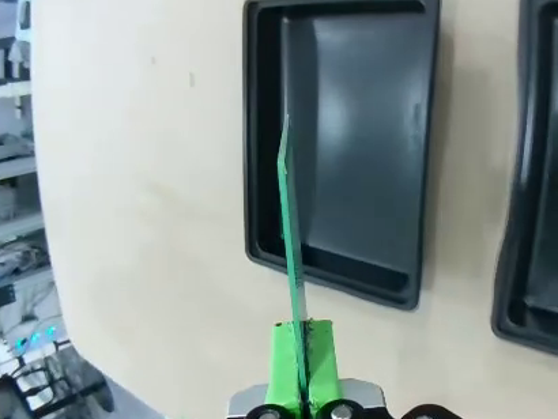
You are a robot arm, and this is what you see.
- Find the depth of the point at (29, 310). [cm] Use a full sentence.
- In this image, the depth of the point at (29, 310) is roughly 268.7 centimeters.
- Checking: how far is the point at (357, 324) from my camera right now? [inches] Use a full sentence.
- From the viewpoint of this photo, the point at (357, 324) is 13.9 inches away.
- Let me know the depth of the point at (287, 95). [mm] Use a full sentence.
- The depth of the point at (287, 95) is 343 millimeters.
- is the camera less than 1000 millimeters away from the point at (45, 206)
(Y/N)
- Y.
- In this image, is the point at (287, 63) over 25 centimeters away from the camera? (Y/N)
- Y.
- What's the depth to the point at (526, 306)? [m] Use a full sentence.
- Along the camera's viewing axis, the point at (526, 306) is 0.258 meters out.
